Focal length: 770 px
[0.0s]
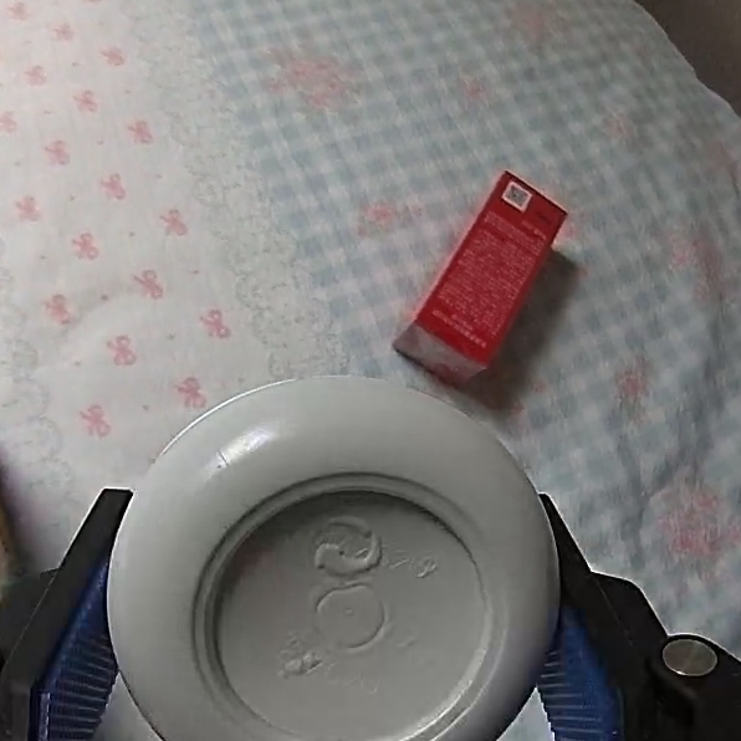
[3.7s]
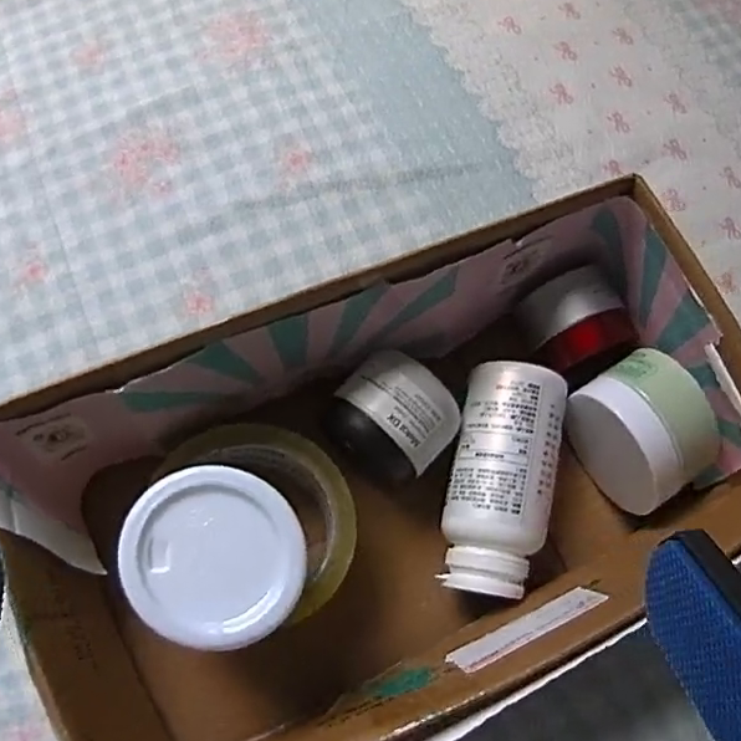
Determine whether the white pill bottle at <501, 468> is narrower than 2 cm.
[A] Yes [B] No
[B] No

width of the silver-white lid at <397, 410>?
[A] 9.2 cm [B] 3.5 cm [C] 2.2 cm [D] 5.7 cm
[B] 3.5 cm

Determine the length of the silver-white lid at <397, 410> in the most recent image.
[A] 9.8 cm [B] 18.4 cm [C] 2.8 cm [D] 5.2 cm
[D] 5.2 cm

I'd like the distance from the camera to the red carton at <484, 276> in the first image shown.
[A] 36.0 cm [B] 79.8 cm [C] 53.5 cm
[A] 36.0 cm

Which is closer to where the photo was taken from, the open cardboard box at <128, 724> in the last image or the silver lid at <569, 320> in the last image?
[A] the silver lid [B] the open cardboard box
[B] the open cardboard box

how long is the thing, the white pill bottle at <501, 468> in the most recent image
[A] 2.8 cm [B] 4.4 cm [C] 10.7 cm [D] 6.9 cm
[C] 10.7 cm

